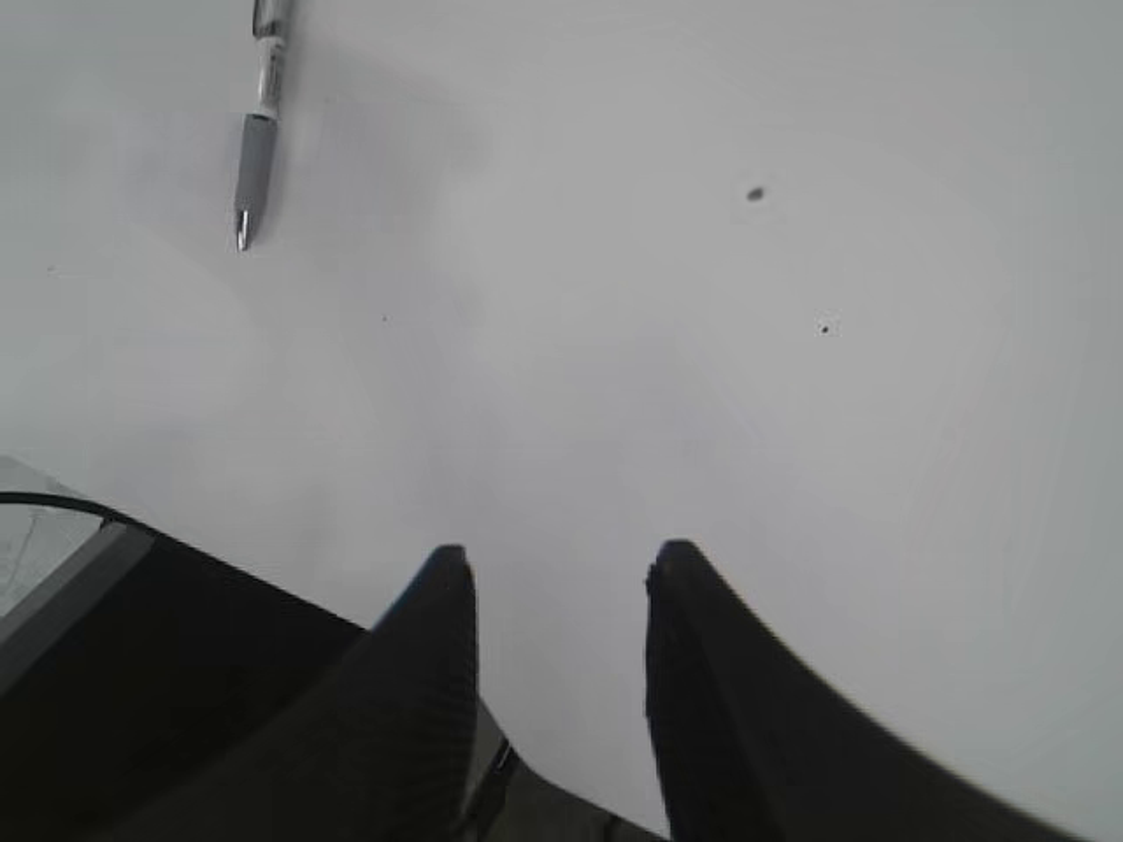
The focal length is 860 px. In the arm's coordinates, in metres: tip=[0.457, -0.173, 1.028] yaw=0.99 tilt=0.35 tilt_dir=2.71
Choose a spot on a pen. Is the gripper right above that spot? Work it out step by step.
Pen: pixel (260, 148)
Going straight down, the gripper lands at: (576, 400)
Error right in the image ≈ -0.131 m
Error up in the image ≈ 0.104 m
Image right, in the arm's axes = (cos(yaw), sin(yaw)) = (cos(0.99), sin(0.99)) = (0.549, 0.836)
Image up, in the arm's axes = (-sin(yaw), cos(yaw)) = (-0.836, 0.549)
Move = error right × image right + error up × image up = -0.131 × (0.549, 0.836) + 0.104 × (-0.836, 0.549) = (-0.159, -0.052) m
New position = tip + move = (0.457, -0.173) + (-0.159, -0.052) = (0.298, -0.225) m
Length of the move = √((-0.159)² + (-0.052)²) = 0.167 m
Lined up (within 0.02 m)? 0.167 ≥ 0.02, so no
